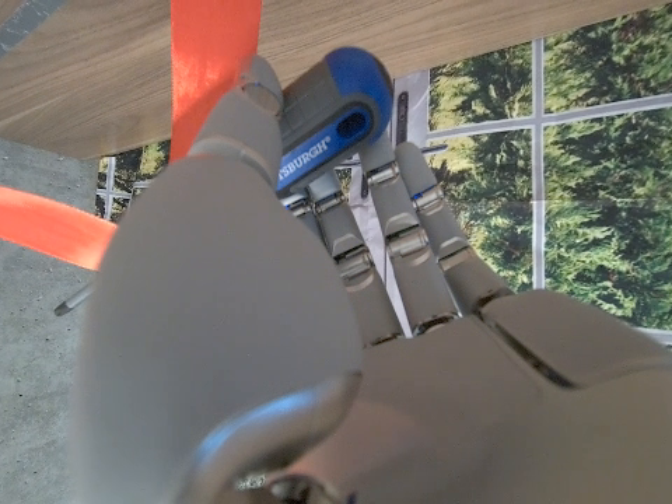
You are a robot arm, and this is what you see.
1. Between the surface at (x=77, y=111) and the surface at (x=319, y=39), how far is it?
About 44.7 cm, straight-line.
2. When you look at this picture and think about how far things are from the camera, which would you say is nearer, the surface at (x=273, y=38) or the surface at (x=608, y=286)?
That's the surface at (x=608, y=286).
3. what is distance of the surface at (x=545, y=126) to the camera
About 32.9 cm from the camera.
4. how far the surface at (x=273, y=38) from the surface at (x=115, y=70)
Straight line: 22.7 cm.
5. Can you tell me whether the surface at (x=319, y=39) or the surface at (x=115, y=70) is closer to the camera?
The surface at (x=319, y=39) is nearer the lens.
